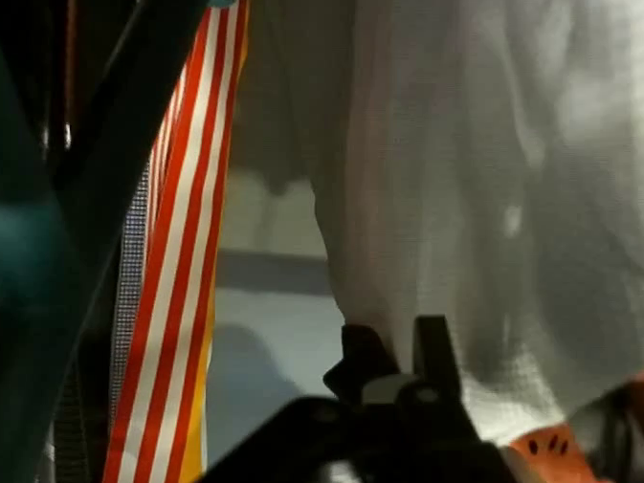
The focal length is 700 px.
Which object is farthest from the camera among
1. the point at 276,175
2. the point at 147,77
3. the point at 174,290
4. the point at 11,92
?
the point at 276,175

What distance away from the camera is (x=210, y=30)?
0.31 m

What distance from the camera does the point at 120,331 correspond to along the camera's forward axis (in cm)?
33.0

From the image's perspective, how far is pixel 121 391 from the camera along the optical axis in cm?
33.5

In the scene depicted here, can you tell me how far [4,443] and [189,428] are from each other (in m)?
0.22

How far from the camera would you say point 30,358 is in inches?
5.74

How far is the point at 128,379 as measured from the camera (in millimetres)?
334

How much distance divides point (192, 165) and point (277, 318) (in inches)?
9.32

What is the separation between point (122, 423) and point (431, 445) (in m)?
0.27

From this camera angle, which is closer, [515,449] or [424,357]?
[424,357]

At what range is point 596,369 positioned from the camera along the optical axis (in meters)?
0.14

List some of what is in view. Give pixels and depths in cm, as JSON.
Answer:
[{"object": "narrow red-and-white striped cloth strip", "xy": [168, 256], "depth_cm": 32.9}]

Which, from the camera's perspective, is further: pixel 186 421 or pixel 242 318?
pixel 242 318

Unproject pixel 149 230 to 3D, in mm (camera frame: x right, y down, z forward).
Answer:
(-76, -5, 320)

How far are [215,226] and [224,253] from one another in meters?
0.19

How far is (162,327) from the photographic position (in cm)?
33.5

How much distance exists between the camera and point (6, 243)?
0.14 meters

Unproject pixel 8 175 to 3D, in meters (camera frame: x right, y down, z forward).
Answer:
(-0.054, -0.011, 0.126)
